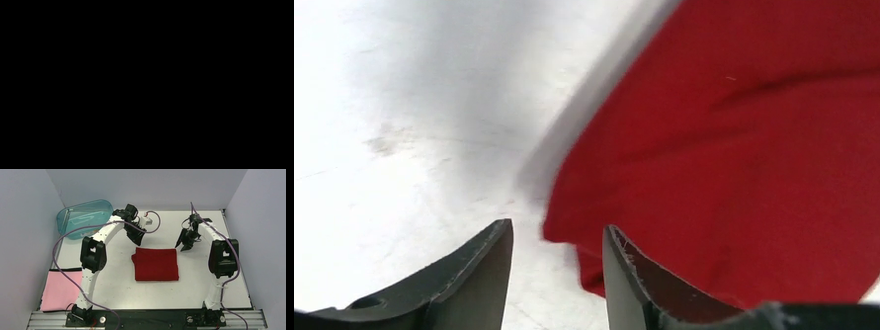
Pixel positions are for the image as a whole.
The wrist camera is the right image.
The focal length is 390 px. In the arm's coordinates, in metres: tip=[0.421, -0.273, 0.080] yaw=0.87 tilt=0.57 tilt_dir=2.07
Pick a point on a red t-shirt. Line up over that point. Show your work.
Red t-shirt: at (748, 134)
Where the gripper would land: (533, 176)
Offset right in the image ≈ 0.121 m
Offset up in the image ≈ 0.021 m
Image right, in the arm's axes = (cos(yaw), sin(yaw)) = (cos(0.87), sin(0.87)) = (0.645, 0.764)
Image up, in the arm's axes = (-sin(yaw), cos(yaw)) = (-0.764, 0.645)
Move = offset right × image right + offset up × image up = 0.121 × (0.645, 0.764) + 0.021 × (-0.764, 0.645) = (0.062, 0.106) m
Goal = tip + move = (0.421, -0.273) + (0.062, 0.106) = (0.483, -0.167) m
Length of the move = √(0.062² + 0.106²) = 0.123 m
Lined up before moving (within 0.02 m)? 0.123 ≥ 0.02, so no
